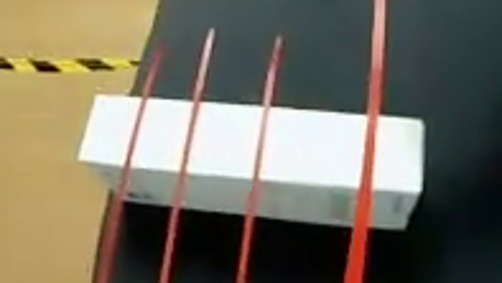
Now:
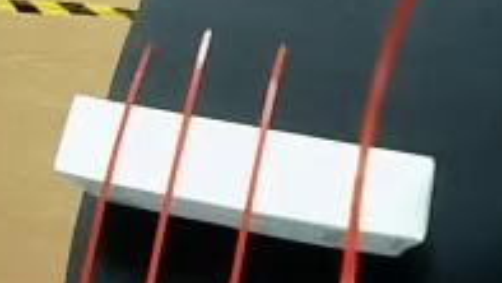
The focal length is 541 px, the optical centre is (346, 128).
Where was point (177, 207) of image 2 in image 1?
[188, 197]
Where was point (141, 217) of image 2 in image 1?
[155, 214]
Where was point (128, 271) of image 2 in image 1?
[147, 268]
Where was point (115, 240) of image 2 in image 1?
[136, 237]
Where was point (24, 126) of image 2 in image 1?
[49, 179]
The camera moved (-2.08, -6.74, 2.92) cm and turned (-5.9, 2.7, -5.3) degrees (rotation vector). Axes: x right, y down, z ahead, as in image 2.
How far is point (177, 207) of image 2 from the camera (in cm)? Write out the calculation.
In image 1: (188, 197)
Lens distortion: too large to triangulate
Depth: about 39.1 cm
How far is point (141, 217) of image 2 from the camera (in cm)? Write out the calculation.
In image 1: (155, 214)
Lens distortion: too large to triangulate
Depth: about 46.4 cm
